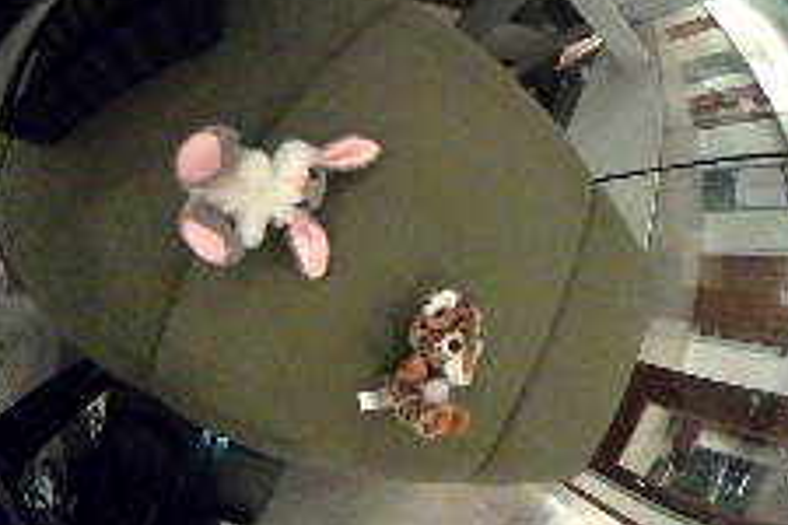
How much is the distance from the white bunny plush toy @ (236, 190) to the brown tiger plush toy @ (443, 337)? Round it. 25 centimeters
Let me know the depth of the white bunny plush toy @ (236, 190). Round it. 20 centimeters
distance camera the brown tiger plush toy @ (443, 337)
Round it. 28 centimeters
